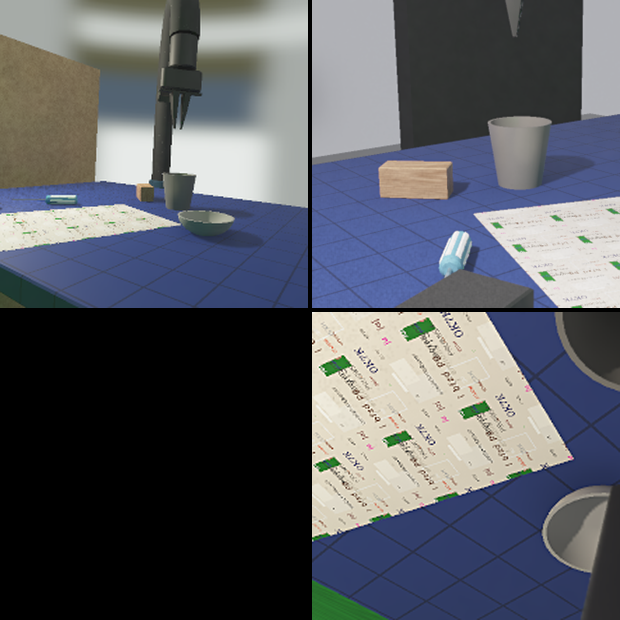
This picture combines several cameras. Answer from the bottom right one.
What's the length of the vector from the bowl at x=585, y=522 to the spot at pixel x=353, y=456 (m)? 0.184 meters
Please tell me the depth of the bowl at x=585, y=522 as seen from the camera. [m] 0.378 meters
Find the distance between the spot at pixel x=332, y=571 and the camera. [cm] 49.9 centimeters
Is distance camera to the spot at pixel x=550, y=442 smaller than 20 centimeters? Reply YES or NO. NO
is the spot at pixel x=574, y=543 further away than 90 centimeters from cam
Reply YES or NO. NO
